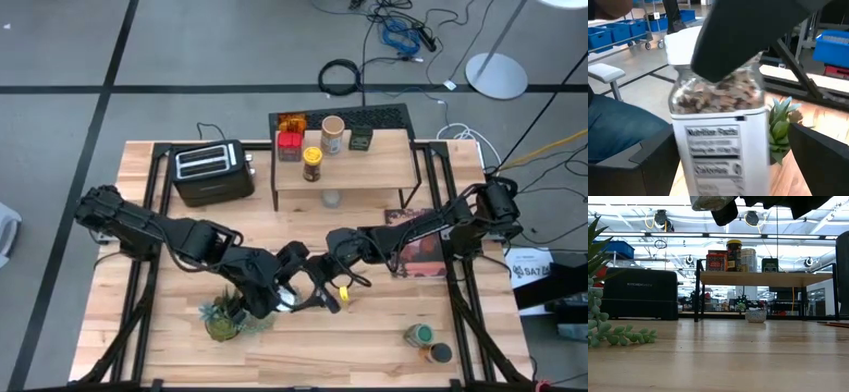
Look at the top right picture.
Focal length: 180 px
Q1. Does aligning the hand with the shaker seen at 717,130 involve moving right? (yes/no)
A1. No

